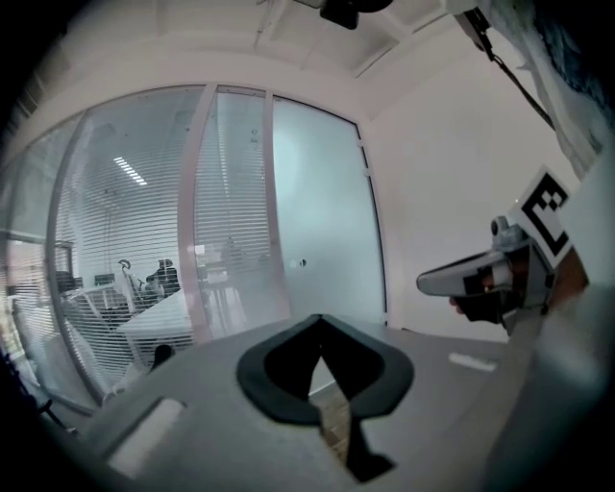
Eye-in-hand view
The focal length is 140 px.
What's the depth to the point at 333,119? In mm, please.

Estimated at 1002 millimetres.

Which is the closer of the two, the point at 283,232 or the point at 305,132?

The point at 283,232, by the look of it.

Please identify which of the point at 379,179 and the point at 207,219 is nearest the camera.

The closer one is the point at 207,219.

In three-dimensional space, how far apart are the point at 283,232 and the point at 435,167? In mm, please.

Looks like 942 millimetres.

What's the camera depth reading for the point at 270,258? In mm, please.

Around 674 millimetres.

